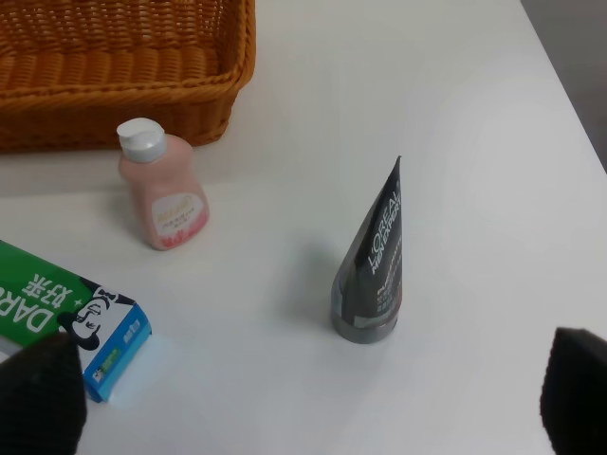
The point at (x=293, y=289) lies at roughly forty-two centimetres from the camera.
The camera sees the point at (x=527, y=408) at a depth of thirty-seven centimetres.
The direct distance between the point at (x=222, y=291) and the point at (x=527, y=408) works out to twenty-two centimetres.
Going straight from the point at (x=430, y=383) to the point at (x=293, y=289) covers twelve centimetres.
